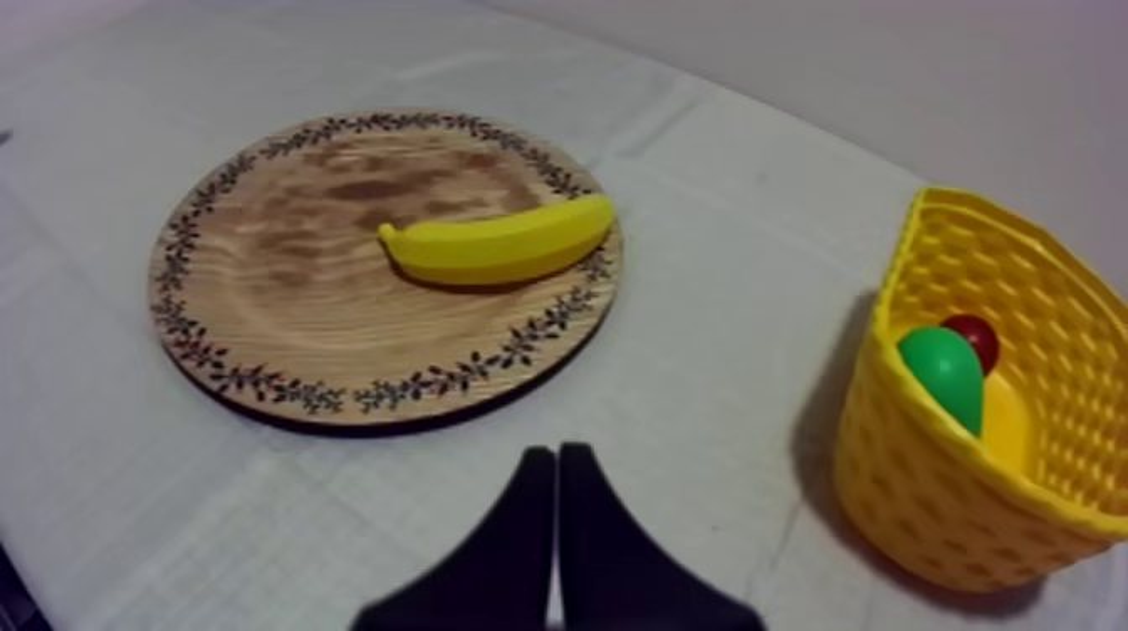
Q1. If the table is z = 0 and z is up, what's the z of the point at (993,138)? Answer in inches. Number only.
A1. 2.8

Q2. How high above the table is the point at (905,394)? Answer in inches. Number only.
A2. 3.9

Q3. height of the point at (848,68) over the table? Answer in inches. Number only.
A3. 2.7

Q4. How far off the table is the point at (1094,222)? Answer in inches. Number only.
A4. 2.1

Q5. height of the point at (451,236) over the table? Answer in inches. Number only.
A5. 1.3

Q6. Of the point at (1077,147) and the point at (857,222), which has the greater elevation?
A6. point at (1077,147)

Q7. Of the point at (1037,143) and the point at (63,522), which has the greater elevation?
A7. point at (1037,143)

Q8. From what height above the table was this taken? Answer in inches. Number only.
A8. 10.4

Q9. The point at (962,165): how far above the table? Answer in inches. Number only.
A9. 1.3

